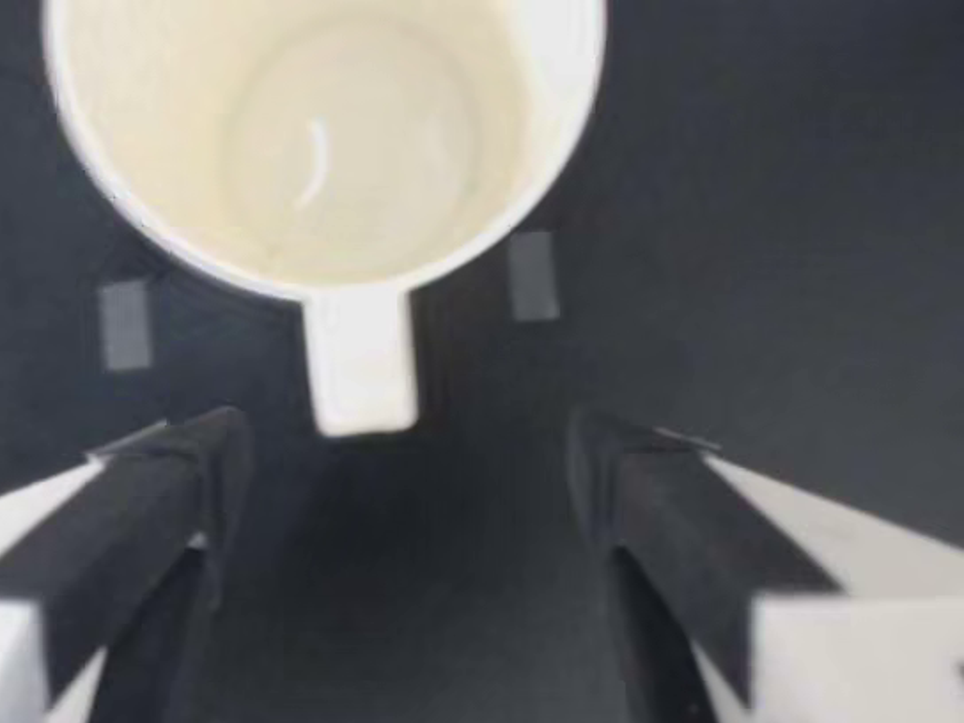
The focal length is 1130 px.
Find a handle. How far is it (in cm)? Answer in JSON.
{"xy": [358, 328], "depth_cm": 17.4}
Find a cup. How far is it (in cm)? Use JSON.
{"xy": [323, 155], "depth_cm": 24.7}
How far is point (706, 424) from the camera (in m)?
0.25
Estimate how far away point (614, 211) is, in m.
0.25
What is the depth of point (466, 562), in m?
0.25
